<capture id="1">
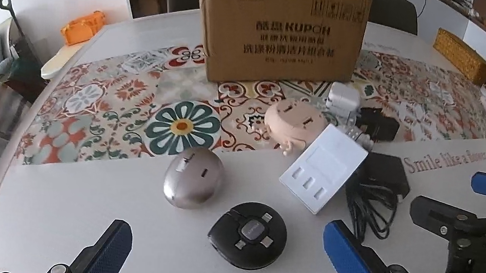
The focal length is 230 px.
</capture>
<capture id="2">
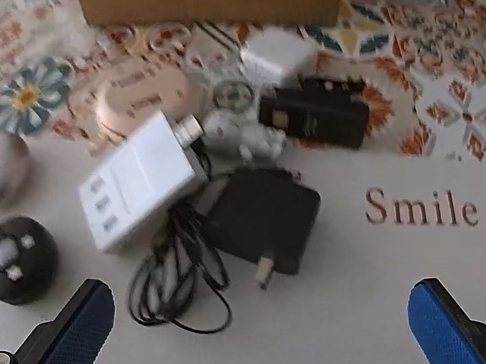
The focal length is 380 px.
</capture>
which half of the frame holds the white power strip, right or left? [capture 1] right
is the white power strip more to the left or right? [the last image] left
